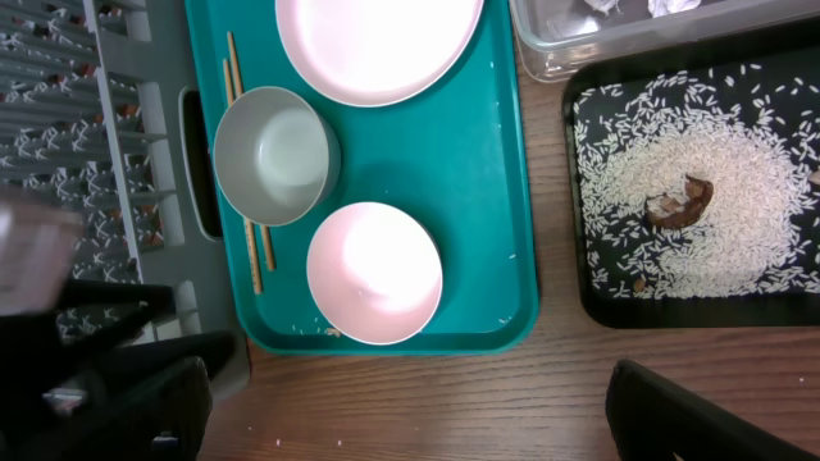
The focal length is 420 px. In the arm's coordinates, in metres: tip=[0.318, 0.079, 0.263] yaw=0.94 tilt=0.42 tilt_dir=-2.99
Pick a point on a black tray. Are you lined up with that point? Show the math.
Black tray: pixel (784, 44)
Where the gripper would land: (503, 229)
Error right in the picture ≈ 0.177 m
Error up in the picture ≈ 0.131 m
Picture right, in the arm's axes = (cos(yaw), sin(yaw)) = (cos(0.94), sin(0.94)) = (0.590, 0.808)
Picture up, in the arm's axes = (-sin(yaw), cos(yaw)) = (-0.808, 0.590)
Move = error right * picture right + error up * picture up = 0.177 * (0.590, 0.808) + 0.131 * (-0.808, 0.590) = (-0.001, 0.220) m
Target = tip + move = (0.318, 0.079) + (-0.001, 0.220) = (0.317, 0.299) m
Length of the move = sqrt((-0.001)^2 + 0.220^2) = 0.220 m
Lined up (within 0.02 m)? 0.220 >= 0.02, so no
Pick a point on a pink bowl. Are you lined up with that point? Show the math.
Pink bowl: pixel (374, 263)
Where the gripper would land: (503, 229)
Error right in the picture ≈ -0.115 m
Error up in the picture ≈ -0.037 m
Picture right, in the arm's axes = (cos(yaw), sin(yaw)) = (cos(0.94), sin(0.94)) = (0.590, 0.808)
Picture up, in the arm's axes = (-sin(yaw), cos(yaw)) = (-0.808, 0.590)
Move = error right * picture right + error up * picture up = -0.115 * (0.590, 0.808) + (-0.037) * (-0.808, 0.590) = (-0.038, -0.115) m
Target = tip + move = (0.318, 0.079) + (-0.038, -0.115) = (0.280, -0.036) m
Length of the move = sqrt((-0.038)^2 + (-0.115)^2) = 0.121 m
Lined up (within 0.02 m)? 0.121 >= 0.02, so no
